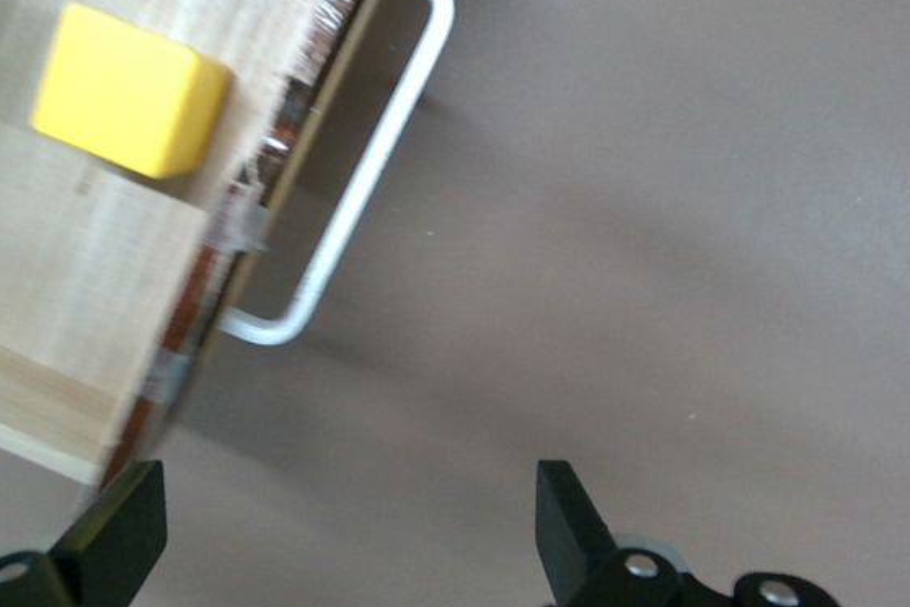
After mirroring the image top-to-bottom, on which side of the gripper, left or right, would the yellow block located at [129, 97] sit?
left
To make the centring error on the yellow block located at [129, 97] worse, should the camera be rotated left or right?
right
